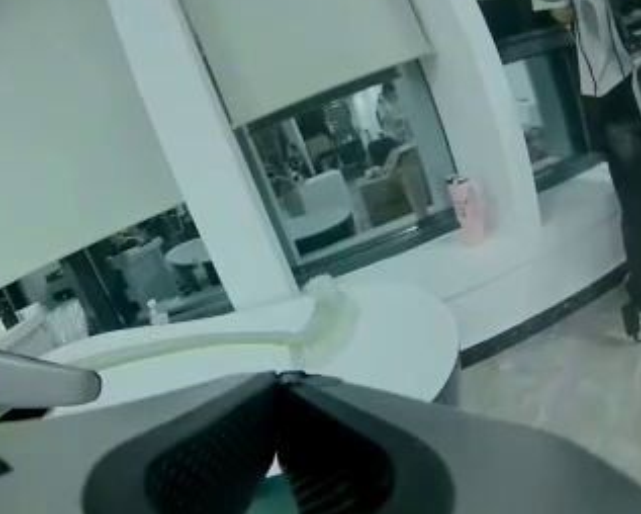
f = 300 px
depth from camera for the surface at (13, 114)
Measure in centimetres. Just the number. 83.6
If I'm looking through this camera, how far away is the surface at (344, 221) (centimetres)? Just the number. 135.0
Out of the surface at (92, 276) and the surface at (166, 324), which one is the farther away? surface at (92, 276)
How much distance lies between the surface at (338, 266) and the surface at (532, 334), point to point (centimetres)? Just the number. 82.2
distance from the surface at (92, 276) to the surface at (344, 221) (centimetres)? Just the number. 125.0
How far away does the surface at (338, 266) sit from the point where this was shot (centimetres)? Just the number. 125.4
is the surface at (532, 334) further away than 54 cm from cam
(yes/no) yes
